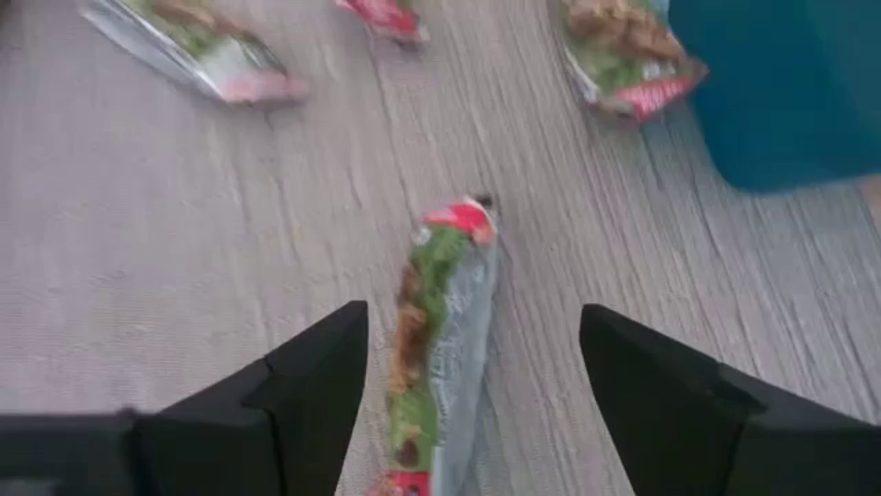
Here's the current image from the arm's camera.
The in-plane displacement between the gripper axis and the red-and-green bar amounts to 1.0 cm to the left and 2.3 cm down.
The forward distance from the fingertips along the gripper's pointing direction to the red-and-green bar is 3.4 cm.
